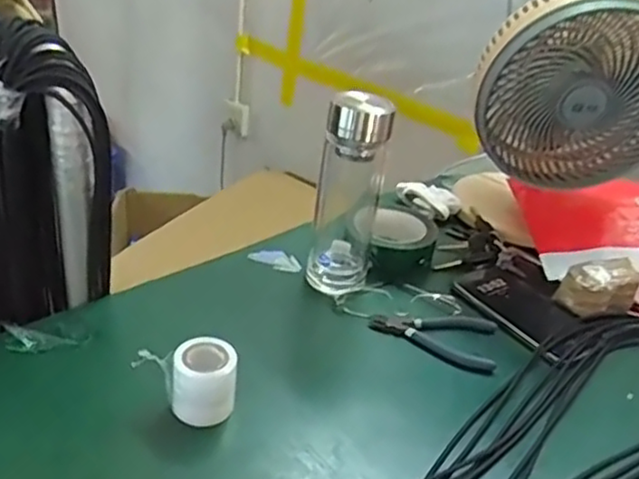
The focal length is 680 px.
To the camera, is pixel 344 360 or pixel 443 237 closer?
pixel 344 360

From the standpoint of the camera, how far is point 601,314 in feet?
2.390

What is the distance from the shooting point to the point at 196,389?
536 mm

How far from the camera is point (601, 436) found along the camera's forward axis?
1.945 feet

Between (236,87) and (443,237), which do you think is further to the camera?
(236,87)

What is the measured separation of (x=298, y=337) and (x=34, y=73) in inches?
13.09

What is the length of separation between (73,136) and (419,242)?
1.241 ft

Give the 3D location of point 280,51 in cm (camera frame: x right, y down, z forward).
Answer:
(-9.8, -46.6, 169.9)

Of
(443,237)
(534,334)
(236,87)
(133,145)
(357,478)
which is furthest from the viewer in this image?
(133,145)

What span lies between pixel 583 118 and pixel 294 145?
1069 millimetres

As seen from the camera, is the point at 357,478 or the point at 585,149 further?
the point at 585,149

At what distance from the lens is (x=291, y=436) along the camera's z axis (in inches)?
22.06

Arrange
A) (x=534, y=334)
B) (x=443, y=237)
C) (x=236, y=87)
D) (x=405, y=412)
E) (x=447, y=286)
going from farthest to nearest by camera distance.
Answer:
(x=236, y=87), (x=443, y=237), (x=447, y=286), (x=534, y=334), (x=405, y=412)

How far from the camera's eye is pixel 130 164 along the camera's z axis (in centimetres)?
223.0

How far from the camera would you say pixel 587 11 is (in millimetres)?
699

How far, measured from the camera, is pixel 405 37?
55.97 inches

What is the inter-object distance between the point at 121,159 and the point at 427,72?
1255 millimetres

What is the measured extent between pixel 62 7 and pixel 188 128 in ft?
2.364

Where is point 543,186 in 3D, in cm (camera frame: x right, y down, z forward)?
(26.9, -6.4, 82.2)

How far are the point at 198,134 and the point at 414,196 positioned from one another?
1.150 meters

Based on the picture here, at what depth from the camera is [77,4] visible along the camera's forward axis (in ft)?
7.173

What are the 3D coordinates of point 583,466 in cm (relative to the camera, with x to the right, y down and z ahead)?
(21.9, 18.9, 56.9)

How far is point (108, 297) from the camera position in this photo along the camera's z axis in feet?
2.129
